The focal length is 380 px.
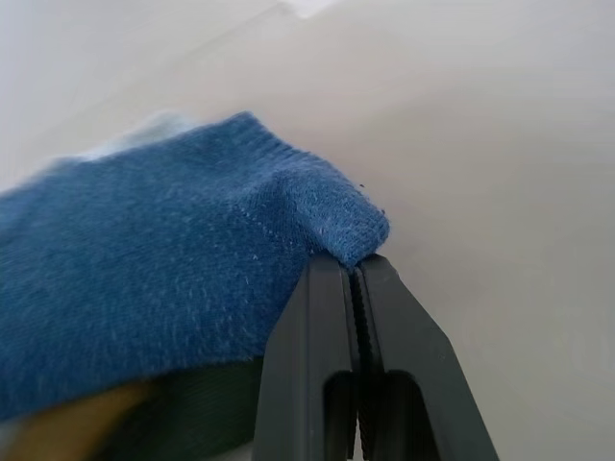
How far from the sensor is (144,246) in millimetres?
111

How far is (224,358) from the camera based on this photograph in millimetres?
98

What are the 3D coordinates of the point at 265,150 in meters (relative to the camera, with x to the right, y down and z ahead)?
(-0.015, -0.029, 0.132)

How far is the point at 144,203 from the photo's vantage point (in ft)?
0.400

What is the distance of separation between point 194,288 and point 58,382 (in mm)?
44

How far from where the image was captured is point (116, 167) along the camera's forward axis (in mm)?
137

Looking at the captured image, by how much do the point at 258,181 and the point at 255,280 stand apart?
33 mm

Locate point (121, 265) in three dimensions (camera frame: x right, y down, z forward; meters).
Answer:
(-0.054, 0.010, 0.109)

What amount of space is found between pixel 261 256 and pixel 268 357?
4.6cm

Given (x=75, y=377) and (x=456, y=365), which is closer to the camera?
(x=456, y=365)

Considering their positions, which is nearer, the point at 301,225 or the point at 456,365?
the point at 456,365

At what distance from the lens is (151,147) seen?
0.467 feet

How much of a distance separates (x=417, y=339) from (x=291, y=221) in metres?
0.049

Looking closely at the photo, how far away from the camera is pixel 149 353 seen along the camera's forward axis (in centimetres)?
9.9

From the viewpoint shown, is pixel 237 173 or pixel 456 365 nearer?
pixel 456 365

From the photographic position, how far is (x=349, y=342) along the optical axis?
2.51 inches

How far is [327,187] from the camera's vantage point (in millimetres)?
98

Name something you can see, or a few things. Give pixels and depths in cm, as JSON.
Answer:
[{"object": "blue sock", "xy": [172, 268], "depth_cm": 10.6}]
